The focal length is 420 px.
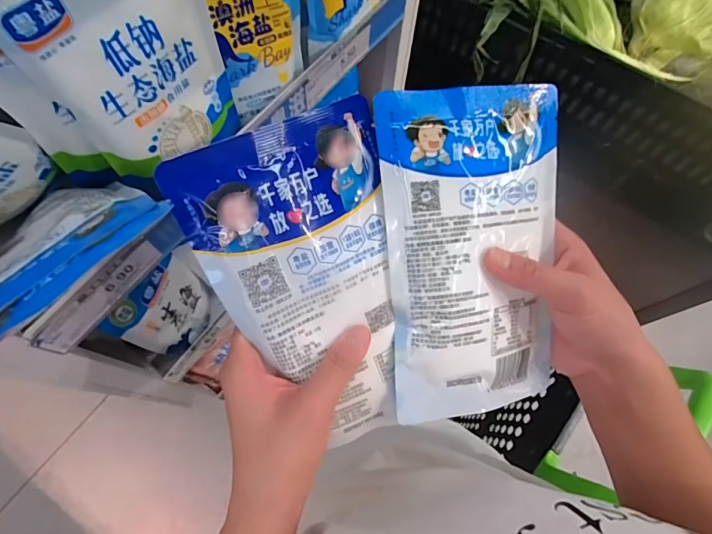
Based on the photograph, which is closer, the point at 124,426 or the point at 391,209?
the point at 391,209

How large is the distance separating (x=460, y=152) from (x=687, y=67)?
56.0cm

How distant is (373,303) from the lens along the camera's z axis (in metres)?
0.244

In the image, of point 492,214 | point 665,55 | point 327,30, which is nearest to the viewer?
point 492,214

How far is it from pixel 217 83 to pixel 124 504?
131.1 cm

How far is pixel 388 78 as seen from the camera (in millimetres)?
538

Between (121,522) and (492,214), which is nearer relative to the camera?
(492,214)

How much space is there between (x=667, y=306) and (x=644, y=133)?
34.9cm

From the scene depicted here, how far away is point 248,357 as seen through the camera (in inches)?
9.15

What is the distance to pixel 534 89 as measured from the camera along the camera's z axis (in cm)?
24.4

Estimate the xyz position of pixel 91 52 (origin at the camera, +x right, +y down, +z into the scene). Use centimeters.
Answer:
(-14.8, -12.0, 23.5)

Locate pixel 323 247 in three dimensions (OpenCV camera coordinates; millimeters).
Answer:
(-18, -11, 227)

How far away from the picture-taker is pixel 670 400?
10.17 inches

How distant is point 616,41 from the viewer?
1.877ft

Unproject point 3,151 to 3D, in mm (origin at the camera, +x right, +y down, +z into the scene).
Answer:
(-200, -65, 238)

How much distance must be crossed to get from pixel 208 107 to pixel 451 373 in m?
0.265

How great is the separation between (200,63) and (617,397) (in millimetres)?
357

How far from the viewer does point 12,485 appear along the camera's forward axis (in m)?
1.174

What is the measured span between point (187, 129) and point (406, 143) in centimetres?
18.3

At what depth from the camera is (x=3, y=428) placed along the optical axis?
1.245m

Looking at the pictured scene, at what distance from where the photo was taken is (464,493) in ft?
0.810

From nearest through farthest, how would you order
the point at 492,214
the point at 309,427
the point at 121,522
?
the point at 309,427 → the point at 492,214 → the point at 121,522
